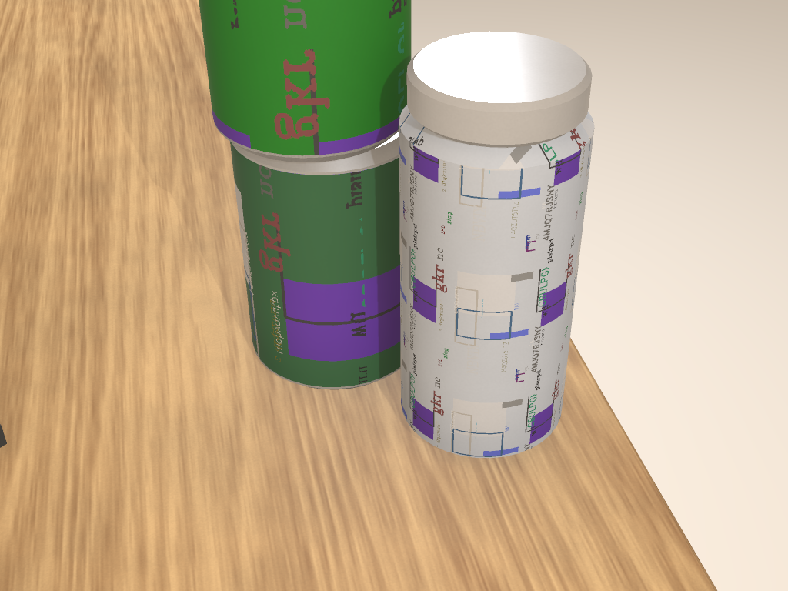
[INFO] the jar at (x=490, y=237) depth (from camera): 341 mm
[INFO] the surface at (x=472, y=455)-the surface at (x=719, y=59) closer to camera: the surface at (x=472, y=455)
[INFO] the can at (x=322, y=265) z-depth: 399 mm
[INFO] the surface at (x=421, y=22) camera depth: 2773 mm
[INFO] the surface at (x=272, y=353) vs the surface at (x=782, y=152) farther: the surface at (x=782, y=152)
[INFO] range the jar at (x=490, y=237) to the can at (x=322, y=265): 82 mm
